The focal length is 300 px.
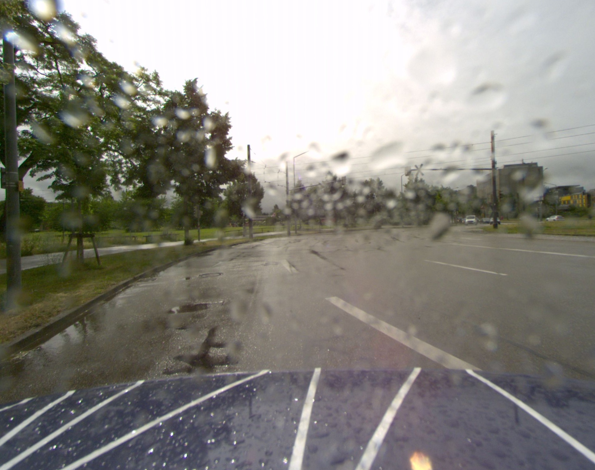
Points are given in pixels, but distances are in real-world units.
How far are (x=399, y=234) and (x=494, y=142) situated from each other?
11529mm

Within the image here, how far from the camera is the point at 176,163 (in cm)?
1719

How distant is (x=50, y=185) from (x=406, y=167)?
27.1 metres

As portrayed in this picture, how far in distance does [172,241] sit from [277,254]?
18.0 metres

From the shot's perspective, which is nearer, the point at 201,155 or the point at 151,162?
the point at 201,155

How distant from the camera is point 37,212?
8232 cm

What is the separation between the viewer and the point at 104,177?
9939 millimetres

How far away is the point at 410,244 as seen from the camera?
16.1 m

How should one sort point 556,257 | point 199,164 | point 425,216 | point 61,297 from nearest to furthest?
point 61,297 < point 556,257 < point 199,164 < point 425,216

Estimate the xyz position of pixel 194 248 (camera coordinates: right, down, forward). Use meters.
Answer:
(-6.42, 0.78, 19.37)

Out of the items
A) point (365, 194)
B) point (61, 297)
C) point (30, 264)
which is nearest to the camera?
point (61, 297)

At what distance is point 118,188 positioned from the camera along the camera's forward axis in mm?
21609

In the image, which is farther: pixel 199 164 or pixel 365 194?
pixel 365 194

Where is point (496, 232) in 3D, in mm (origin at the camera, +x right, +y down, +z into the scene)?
(15047, -154, 21145)

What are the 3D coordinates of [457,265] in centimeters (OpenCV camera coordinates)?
(493, 94, 876)

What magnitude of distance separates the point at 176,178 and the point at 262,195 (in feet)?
86.1

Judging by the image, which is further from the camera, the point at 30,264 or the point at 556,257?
the point at 30,264

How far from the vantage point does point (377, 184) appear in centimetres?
5124

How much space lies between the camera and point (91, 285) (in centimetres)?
855

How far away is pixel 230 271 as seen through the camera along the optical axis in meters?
10.5

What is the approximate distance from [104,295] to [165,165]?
12371mm

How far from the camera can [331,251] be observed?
14.7 metres

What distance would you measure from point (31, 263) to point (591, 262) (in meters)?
21.6
